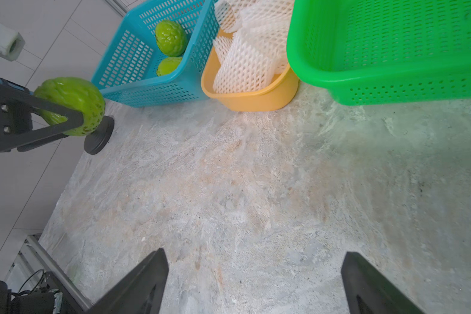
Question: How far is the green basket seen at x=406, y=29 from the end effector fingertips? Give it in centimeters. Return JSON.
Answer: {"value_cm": 33.6}

